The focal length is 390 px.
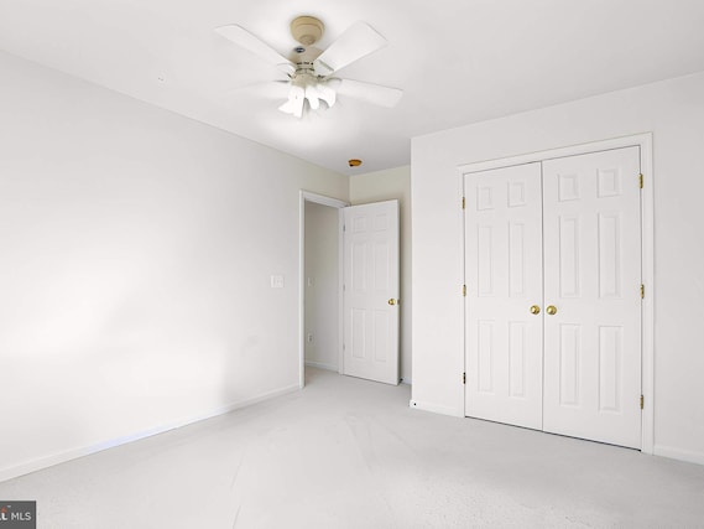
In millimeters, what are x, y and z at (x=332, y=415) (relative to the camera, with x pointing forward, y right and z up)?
(3367, -172, -1309)

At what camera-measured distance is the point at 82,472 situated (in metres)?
2.35

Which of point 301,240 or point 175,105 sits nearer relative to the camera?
point 175,105

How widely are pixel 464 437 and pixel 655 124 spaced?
2577 millimetres

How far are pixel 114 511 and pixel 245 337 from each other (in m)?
1.81

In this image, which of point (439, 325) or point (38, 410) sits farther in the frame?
point (439, 325)

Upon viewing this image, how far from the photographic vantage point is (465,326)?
3407 millimetres

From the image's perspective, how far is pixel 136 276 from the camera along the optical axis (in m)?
2.87

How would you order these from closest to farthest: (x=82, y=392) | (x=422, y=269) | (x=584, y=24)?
(x=584, y=24), (x=82, y=392), (x=422, y=269)

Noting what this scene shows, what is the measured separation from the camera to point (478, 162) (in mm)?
3368

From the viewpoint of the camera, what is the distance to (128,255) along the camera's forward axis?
283 cm

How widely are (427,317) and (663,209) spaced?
190cm

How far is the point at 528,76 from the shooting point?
8.47 feet

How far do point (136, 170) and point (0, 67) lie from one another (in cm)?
90

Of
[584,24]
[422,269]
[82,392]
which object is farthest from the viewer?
[422,269]

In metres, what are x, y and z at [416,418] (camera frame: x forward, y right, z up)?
(3.35, 0.55, -1.32)

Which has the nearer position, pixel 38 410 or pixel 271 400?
pixel 38 410

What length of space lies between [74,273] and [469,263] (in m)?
2.99

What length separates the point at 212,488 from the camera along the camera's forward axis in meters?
2.17

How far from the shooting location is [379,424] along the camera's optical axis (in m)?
3.18

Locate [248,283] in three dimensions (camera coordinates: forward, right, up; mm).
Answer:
(3712, -998, -178)

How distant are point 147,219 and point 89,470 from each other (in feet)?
5.61

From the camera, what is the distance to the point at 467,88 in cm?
275
